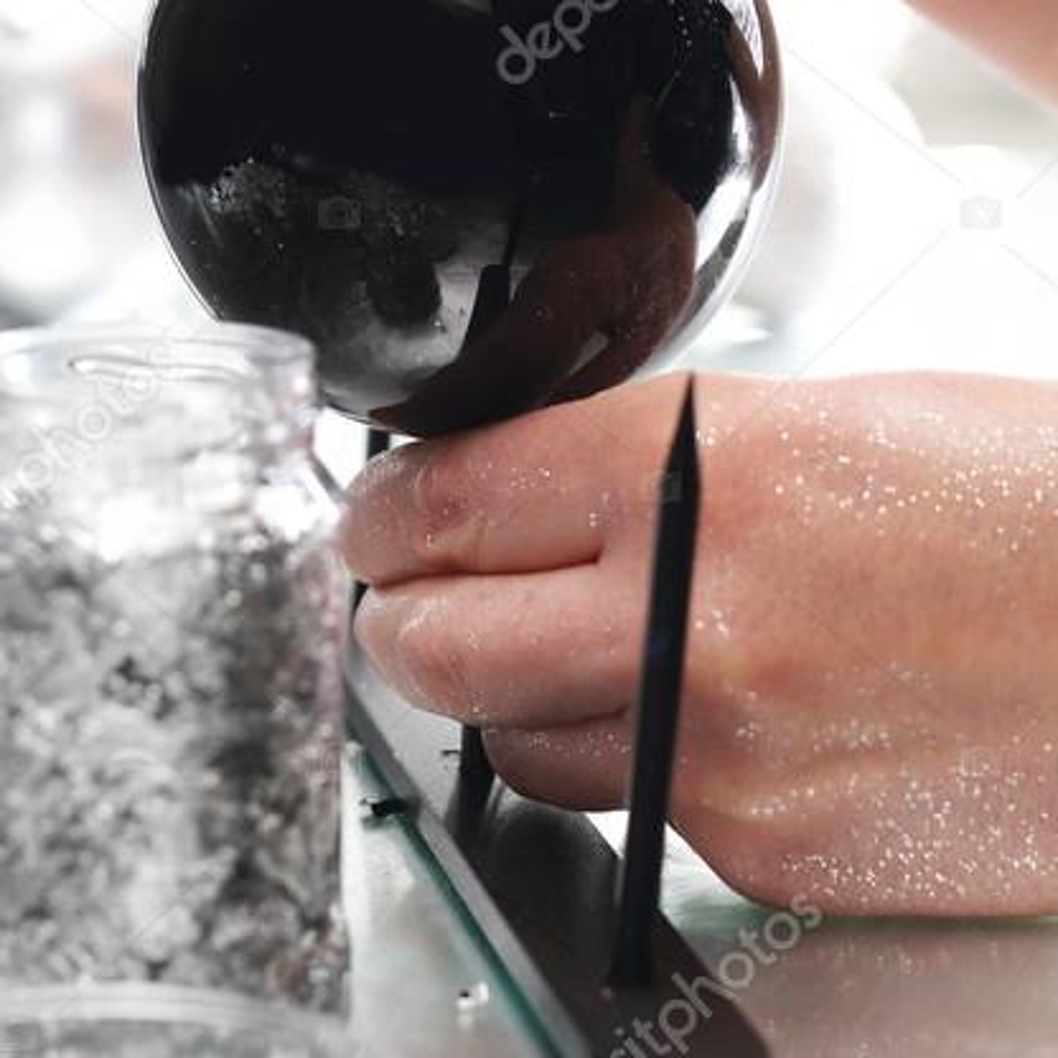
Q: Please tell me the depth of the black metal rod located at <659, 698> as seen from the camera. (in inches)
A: approximately 22.5 inches
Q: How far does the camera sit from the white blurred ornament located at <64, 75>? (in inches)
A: approximately 35.6 inches
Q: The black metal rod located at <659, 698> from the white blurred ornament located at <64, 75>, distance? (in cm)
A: approximately 36.3 centimetres
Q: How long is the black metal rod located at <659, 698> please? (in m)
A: approximately 0.081 metres
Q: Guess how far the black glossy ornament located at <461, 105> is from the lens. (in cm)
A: approximately 60.3 centimetres
